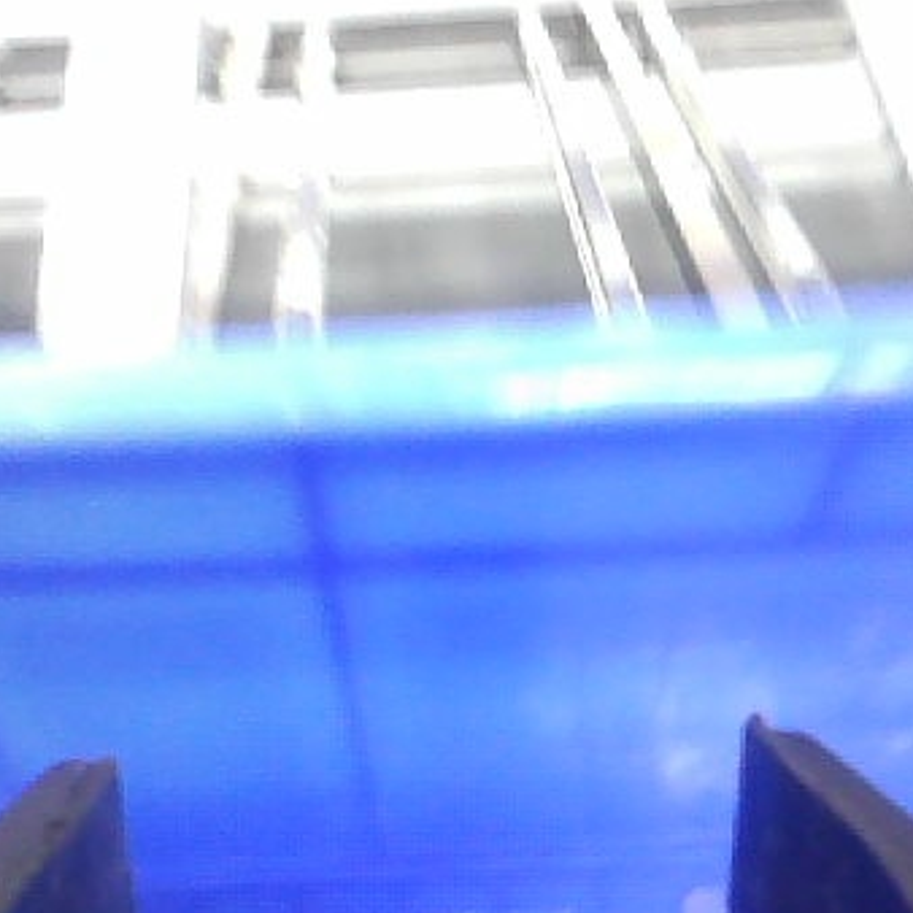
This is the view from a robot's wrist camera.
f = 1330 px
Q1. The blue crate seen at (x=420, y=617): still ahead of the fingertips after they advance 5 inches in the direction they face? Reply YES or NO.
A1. NO.

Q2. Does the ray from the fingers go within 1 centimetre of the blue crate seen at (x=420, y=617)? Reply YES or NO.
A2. NO.

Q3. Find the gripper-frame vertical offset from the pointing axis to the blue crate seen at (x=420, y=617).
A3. Down 0.9 inches.

